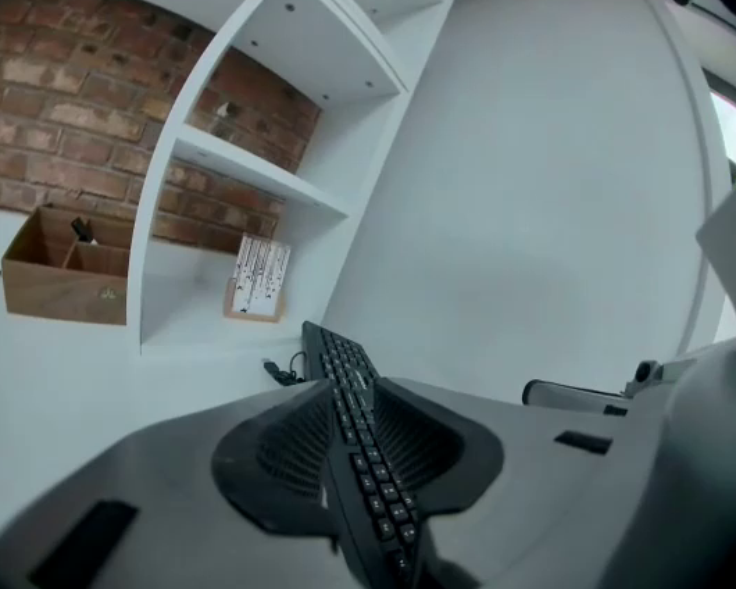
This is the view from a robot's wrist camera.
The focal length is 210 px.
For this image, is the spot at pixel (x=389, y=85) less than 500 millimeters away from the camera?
yep
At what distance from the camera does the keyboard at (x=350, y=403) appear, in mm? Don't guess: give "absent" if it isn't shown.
229
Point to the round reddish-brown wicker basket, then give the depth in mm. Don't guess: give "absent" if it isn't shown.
absent
